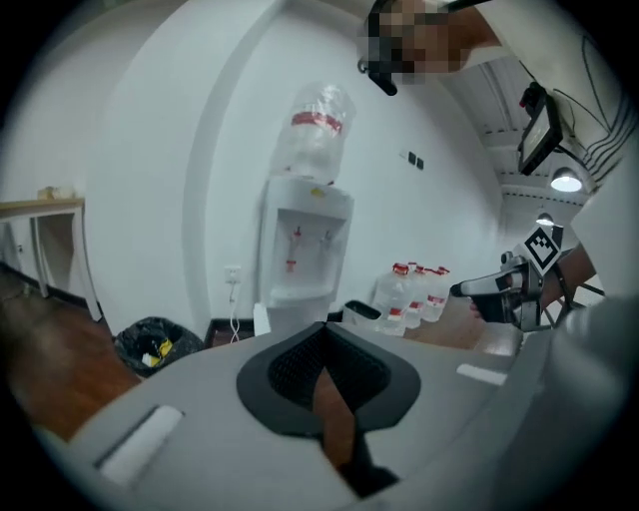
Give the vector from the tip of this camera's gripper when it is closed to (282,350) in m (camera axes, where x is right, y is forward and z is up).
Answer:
(-0.029, -0.039, 0.001)

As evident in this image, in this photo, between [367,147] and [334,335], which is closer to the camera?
[334,335]

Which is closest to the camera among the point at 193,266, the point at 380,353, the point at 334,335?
the point at 380,353

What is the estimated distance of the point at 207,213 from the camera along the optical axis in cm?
57.8

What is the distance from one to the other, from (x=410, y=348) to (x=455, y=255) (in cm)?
246.5

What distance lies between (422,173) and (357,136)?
716 millimetres

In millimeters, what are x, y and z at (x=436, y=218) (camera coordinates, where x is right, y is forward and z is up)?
(1165, 1274, 358)

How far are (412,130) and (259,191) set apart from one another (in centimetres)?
130.6

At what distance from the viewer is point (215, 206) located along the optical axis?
0.585 m

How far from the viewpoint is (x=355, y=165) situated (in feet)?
2.651

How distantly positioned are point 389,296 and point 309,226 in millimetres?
765

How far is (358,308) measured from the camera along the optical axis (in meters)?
1.005

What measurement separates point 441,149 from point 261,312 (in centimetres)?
204.1

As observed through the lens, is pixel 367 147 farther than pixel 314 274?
Yes

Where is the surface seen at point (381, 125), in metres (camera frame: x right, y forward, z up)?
(0.420, 0.805, 0.882)

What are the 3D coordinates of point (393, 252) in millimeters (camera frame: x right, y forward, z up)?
(571, 1107, 13)

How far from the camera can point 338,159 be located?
0.527 m

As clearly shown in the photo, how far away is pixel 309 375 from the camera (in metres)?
0.085

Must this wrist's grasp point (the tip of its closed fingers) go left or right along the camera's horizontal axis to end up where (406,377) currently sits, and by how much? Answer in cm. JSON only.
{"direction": "right", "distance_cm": 2.9}

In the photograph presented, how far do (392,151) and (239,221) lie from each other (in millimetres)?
1089

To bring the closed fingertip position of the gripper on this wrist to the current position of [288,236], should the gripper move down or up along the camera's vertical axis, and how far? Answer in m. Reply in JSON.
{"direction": "up", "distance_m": 0.111}

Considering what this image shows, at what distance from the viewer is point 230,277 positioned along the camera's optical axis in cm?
69.4

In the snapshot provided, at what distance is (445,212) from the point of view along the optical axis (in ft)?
4.376

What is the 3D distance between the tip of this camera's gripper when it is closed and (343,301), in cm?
96.8

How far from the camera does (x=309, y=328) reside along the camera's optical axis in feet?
0.320

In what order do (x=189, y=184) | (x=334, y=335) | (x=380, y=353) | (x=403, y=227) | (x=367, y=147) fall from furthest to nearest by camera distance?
(x=403, y=227) > (x=367, y=147) > (x=189, y=184) > (x=334, y=335) > (x=380, y=353)
